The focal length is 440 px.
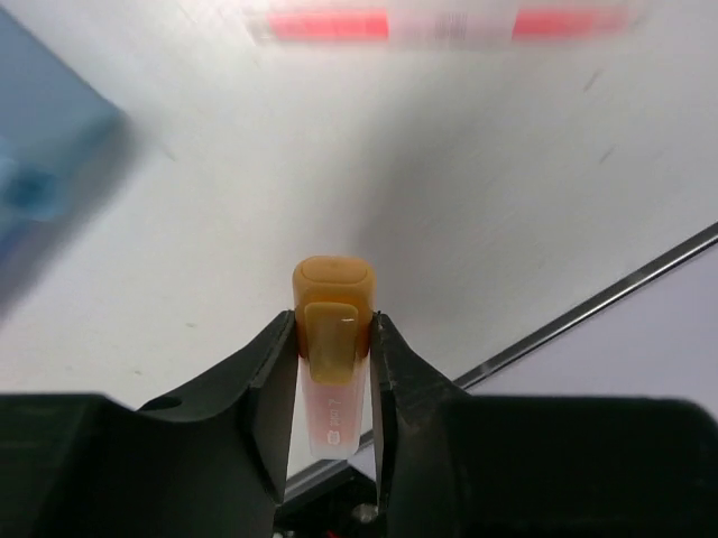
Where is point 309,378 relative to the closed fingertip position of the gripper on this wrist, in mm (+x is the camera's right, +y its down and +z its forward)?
(-9, 20, 6)

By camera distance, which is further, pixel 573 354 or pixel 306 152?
pixel 573 354

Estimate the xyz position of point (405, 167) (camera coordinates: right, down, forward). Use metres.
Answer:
(0.025, -0.049, 0.203)

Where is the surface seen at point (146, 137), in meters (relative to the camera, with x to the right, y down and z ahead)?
(-0.092, -0.061, 0.197)

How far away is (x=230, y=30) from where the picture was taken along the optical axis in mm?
175

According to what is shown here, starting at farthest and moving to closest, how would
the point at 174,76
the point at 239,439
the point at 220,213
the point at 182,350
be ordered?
the point at 182,350
the point at 220,213
the point at 174,76
the point at 239,439

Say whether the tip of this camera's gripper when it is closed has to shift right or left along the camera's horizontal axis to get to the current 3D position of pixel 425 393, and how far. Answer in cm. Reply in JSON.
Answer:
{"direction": "right", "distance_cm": 1.9}

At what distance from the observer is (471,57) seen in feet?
0.588

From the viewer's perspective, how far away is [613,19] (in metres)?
0.171

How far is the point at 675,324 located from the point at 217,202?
25.6cm

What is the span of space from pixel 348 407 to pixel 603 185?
157 millimetres

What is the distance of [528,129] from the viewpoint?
194 millimetres

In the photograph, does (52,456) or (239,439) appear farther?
(239,439)

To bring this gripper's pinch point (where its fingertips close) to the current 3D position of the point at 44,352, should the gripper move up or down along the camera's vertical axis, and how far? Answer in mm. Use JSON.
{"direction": "down", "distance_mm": 31}

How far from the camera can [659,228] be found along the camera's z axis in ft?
0.713

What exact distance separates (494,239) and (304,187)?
3.85 inches

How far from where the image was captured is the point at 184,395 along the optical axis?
0.078 m

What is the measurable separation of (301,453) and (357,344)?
0.655 ft

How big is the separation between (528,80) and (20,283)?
0.899 ft

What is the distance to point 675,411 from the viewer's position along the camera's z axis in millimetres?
33

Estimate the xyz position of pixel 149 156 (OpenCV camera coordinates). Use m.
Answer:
(-0.092, -0.054, 0.202)

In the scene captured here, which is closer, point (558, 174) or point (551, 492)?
point (551, 492)

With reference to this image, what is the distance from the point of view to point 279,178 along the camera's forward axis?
20.6 centimetres

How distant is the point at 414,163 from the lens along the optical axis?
0.202 meters

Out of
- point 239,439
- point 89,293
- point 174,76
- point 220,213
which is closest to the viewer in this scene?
point 239,439

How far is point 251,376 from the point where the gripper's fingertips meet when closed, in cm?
6.2

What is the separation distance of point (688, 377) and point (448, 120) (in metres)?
0.218
